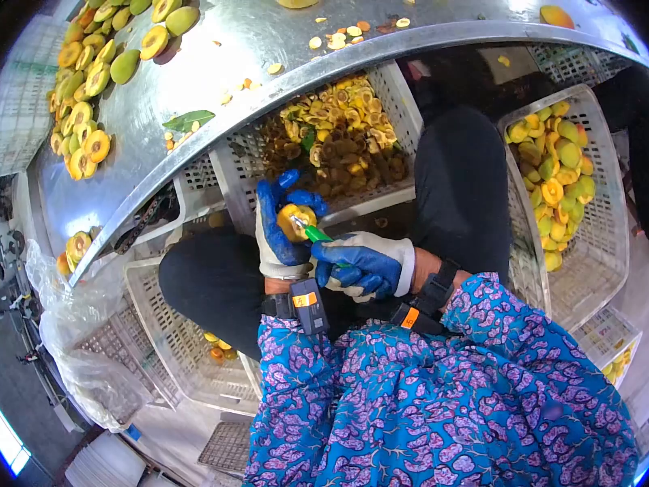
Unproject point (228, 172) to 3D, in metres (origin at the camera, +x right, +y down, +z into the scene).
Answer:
(-0.178, -0.133, 0.428)

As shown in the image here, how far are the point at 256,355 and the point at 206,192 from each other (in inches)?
16.11

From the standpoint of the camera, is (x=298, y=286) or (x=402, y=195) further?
(x=402, y=195)

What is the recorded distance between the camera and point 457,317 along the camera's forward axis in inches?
10.29

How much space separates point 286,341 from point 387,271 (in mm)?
155

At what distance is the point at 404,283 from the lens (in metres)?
0.28

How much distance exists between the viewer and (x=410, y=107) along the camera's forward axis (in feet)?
1.06

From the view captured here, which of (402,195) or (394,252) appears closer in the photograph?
(394,252)

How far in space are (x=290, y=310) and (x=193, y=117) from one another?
285mm

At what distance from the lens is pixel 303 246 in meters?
0.35

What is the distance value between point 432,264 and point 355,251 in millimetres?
93

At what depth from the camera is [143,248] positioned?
80.1 cm

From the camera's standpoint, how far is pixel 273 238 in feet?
1.03

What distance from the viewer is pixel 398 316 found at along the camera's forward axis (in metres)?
0.29

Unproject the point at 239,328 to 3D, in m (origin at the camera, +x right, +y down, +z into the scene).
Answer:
(-0.119, 0.116, 0.317)

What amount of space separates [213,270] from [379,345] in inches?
9.59

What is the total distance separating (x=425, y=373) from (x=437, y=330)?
64 millimetres

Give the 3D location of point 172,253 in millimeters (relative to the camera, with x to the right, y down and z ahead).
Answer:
(-214, 11, 303)

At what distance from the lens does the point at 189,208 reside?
47.1 centimetres

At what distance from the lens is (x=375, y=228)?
667 mm
